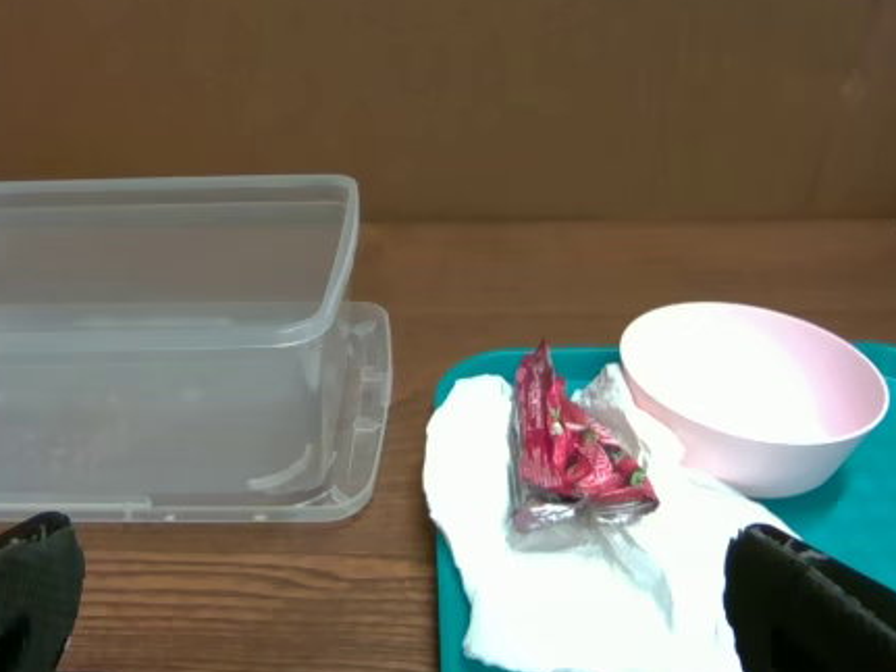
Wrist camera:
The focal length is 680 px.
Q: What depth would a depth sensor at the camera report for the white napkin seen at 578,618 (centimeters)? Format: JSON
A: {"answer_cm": 25.2}
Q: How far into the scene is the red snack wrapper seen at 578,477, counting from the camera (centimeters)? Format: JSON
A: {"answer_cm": 29.9}
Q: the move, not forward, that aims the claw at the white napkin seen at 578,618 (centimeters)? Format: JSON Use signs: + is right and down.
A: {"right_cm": 6.5, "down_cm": 14.2}
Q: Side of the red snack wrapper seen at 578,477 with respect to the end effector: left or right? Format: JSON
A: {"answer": "right"}
